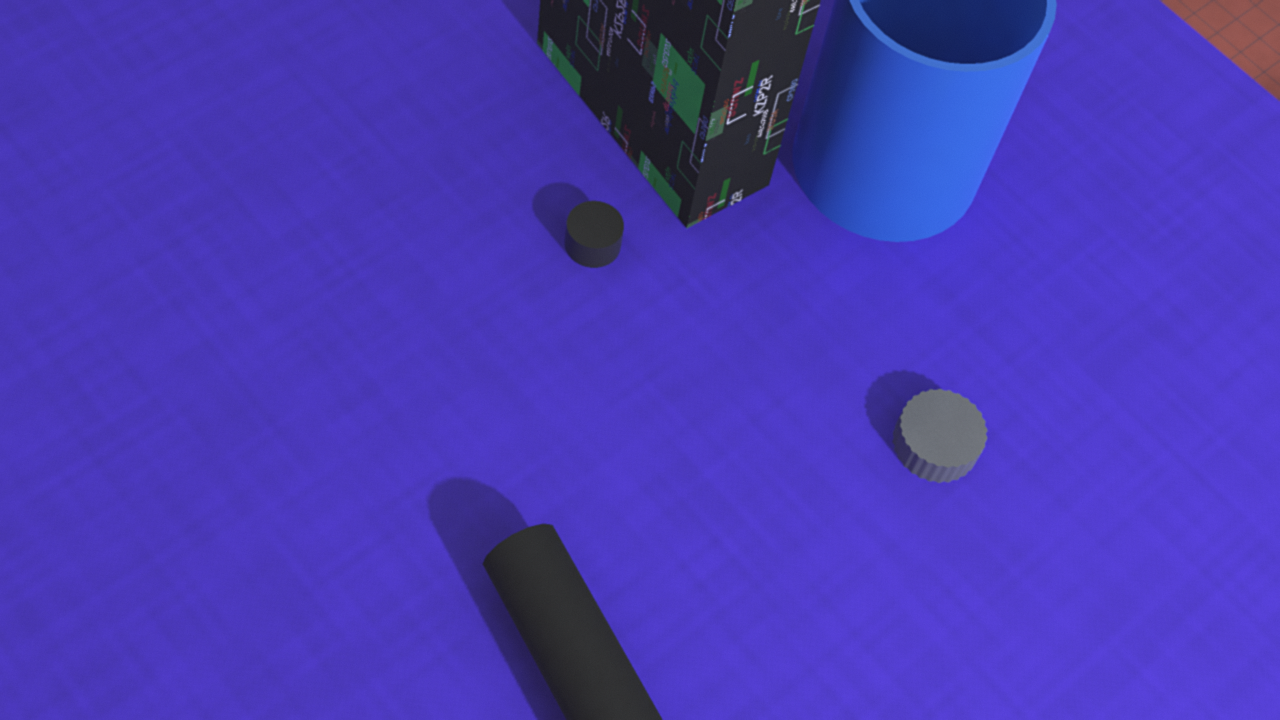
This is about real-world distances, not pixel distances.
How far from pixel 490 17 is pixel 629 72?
0.085 meters

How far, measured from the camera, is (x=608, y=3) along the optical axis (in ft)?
1.901

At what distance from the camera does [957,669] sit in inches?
21.17

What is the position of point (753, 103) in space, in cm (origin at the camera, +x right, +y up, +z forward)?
(3.7, 8.4, 56.6)

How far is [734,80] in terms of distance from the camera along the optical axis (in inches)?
21.48

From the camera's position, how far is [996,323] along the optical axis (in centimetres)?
60.4

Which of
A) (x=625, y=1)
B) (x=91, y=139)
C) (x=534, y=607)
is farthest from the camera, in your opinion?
(x=91, y=139)

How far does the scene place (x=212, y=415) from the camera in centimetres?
55.6

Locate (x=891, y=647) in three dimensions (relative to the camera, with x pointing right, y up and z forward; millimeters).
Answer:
(78, -90, 539)

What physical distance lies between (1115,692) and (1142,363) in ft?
0.403

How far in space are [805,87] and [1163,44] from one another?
0.483ft

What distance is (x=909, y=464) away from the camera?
56.9cm

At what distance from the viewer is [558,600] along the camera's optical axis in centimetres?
50.9

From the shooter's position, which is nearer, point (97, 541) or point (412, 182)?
point (97, 541)

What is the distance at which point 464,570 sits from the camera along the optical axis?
0.538 m

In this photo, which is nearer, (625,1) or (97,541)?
(97,541)

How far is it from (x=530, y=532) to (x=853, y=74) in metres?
0.181
